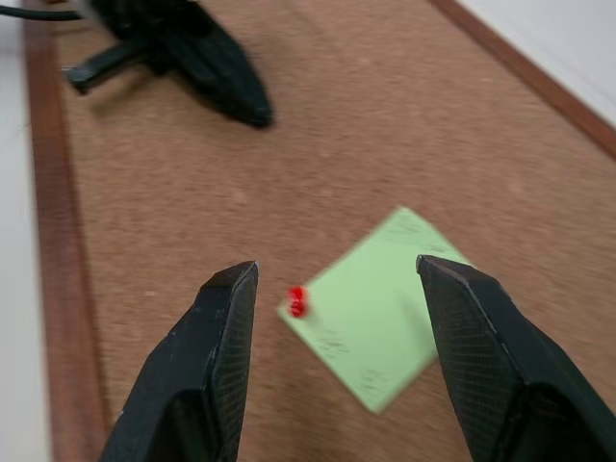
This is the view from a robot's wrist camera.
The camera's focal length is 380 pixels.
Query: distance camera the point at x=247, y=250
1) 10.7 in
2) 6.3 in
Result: 2
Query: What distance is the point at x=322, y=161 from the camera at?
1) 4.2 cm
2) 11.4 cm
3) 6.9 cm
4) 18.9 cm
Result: 4
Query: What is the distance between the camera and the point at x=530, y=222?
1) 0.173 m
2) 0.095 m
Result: 1
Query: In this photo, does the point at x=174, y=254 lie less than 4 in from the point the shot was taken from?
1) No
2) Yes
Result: 1
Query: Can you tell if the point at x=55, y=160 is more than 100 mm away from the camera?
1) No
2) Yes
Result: 2
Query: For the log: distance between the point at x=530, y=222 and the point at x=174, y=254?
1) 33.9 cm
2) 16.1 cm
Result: 2
